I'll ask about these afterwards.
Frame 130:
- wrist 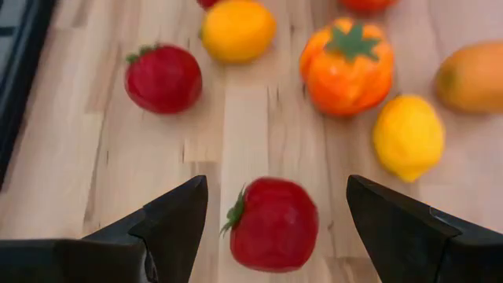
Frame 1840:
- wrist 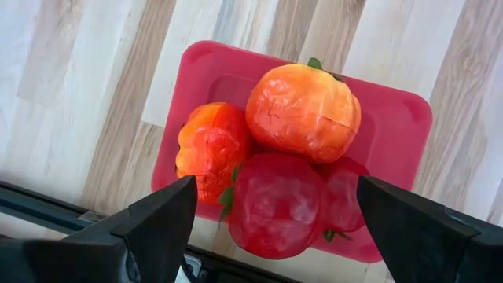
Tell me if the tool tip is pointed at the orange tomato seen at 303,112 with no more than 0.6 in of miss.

Nope

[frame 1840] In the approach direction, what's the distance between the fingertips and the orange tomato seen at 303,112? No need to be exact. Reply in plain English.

2 in from the fingertips.

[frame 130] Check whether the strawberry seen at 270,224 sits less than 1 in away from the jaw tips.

Nope

